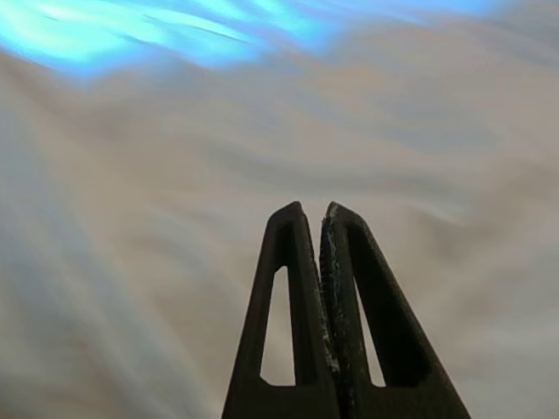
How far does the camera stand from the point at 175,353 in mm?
288

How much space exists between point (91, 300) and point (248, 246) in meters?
0.100

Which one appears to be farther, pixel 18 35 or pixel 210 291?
pixel 18 35

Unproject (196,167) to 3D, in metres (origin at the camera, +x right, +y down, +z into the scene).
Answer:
(-0.062, -0.030, 0.407)

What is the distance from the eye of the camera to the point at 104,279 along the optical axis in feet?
0.948

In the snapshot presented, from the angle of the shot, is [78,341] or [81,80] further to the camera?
[81,80]

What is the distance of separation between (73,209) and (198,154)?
13.6cm

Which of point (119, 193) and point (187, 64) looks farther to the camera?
point (187, 64)

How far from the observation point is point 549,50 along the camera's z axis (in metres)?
0.594

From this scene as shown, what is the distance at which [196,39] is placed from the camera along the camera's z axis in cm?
66.8

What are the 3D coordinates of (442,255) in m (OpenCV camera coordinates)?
(0.116, 0.033, 0.390)

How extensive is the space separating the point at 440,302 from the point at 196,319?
17.7 centimetres

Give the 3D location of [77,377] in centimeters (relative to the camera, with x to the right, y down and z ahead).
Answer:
(-10.9, 9.0, 28.8)

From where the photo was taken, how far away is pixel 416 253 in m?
0.384

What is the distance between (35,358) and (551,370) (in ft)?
1.100

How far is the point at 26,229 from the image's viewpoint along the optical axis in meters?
0.290

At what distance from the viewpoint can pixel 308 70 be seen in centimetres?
59.8

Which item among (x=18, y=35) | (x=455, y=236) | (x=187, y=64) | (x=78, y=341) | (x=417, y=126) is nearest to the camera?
(x=78, y=341)

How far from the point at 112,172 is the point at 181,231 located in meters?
0.064

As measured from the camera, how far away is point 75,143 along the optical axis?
336 mm

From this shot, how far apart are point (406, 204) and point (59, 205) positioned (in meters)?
0.238

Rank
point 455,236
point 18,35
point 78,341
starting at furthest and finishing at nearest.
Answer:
1. point 18,35
2. point 455,236
3. point 78,341

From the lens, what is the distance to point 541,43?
0.608m
